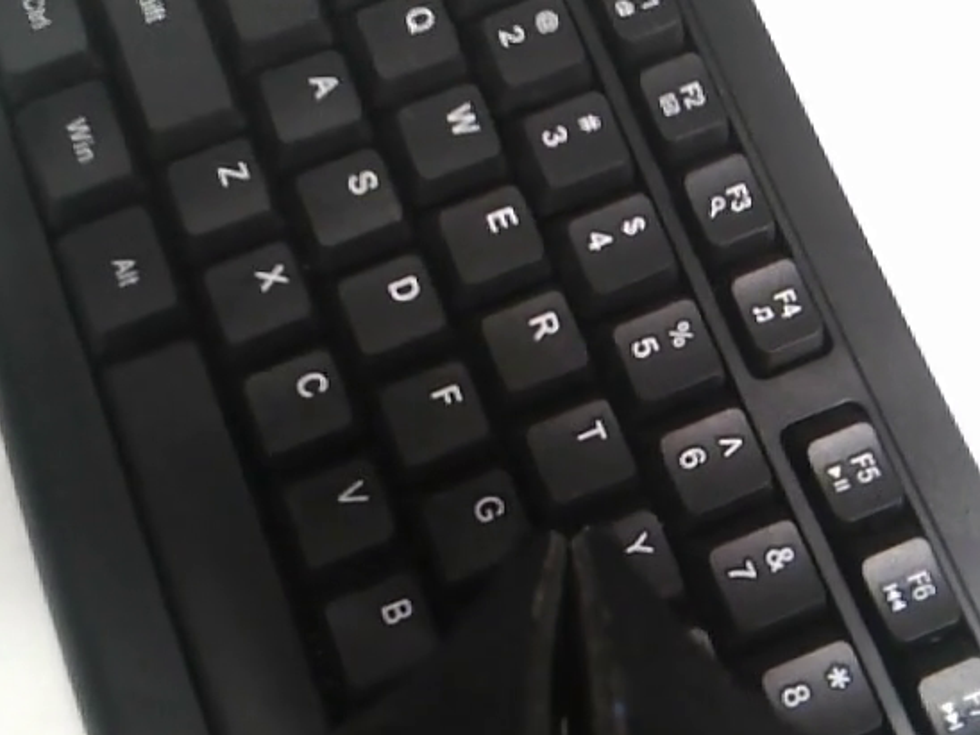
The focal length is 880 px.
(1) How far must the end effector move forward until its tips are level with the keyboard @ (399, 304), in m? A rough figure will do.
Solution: 0.03
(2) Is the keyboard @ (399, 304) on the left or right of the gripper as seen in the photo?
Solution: left
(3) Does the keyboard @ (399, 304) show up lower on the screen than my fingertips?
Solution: no
